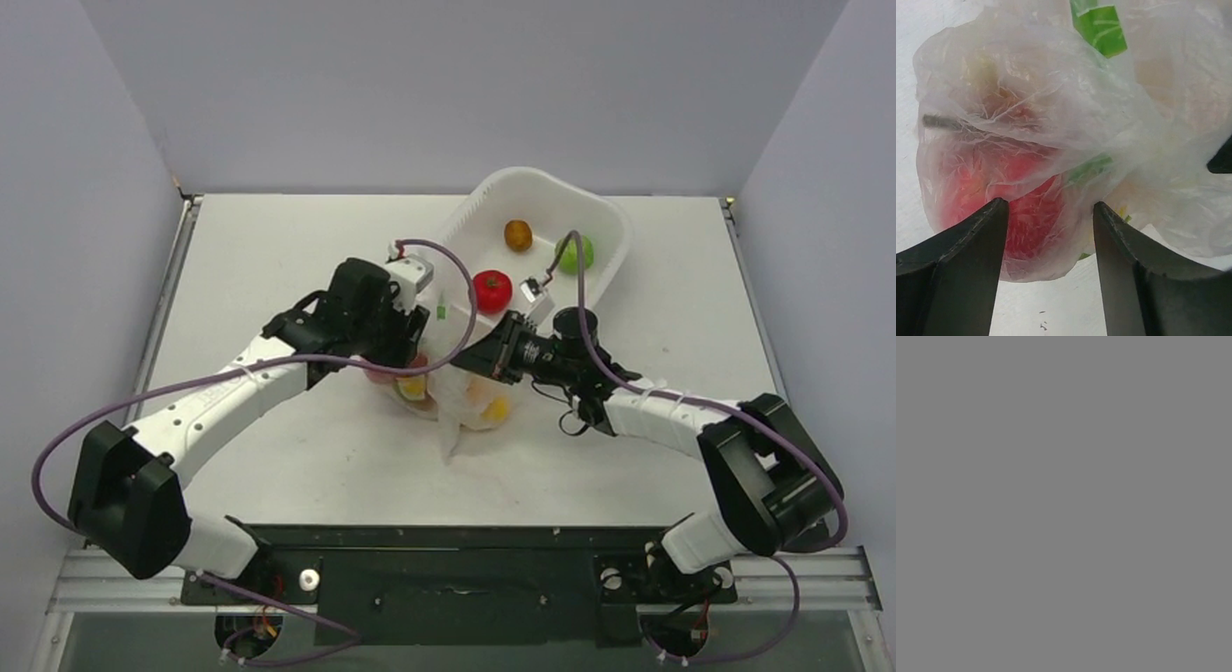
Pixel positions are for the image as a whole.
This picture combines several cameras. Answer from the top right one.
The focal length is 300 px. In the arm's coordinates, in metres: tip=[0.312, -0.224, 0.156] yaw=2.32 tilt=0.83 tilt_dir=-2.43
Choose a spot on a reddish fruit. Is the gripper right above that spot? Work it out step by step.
Reddish fruit: pixel (1023, 190)
Where the gripper would land: (1048, 202)
Offset right in the image ≈ -0.014 m
Offset up in the image ≈ 0.006 m
Image right, in the arm's axes = (cos(yaw), sin(yaw)) = (cos(2.32), sin(2.32)) = (-0.681, 0.732)
Image up, in the arm's axes = (-sin(yaw), cos(yaw)) = (-0.732, -0.681)
Move = offset right · image right + offset up · image up = -0.014 · (-0.681, 0.732) + 0.006 · (-0.732, -0.681) = (0.005, -0.014) m
Target = tip + move = (0.312, -0.224) + (0.005, -0.014) = (0.317, -0.238) m
Length of the move = √(0.005² + (-0.014)²) = 0.015 m
Lined up (within 0.02 m)? 0.015 < 0.02, so yes
